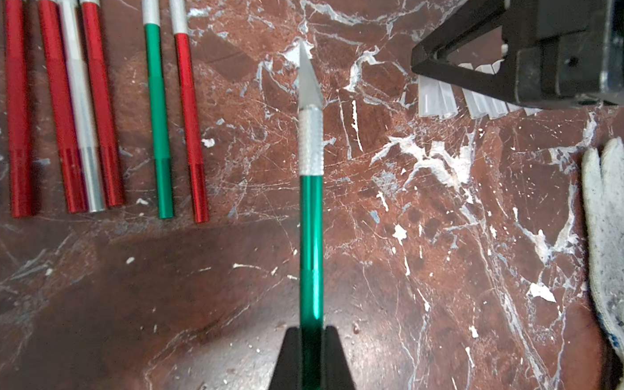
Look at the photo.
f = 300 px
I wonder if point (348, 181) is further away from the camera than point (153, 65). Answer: Yep.
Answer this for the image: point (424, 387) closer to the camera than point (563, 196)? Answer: Yep.
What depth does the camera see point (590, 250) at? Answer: About 25.1 centimetres.
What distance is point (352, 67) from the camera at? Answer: About 19.5 centimetres.
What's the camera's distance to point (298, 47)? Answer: About 18.3 centimetres.
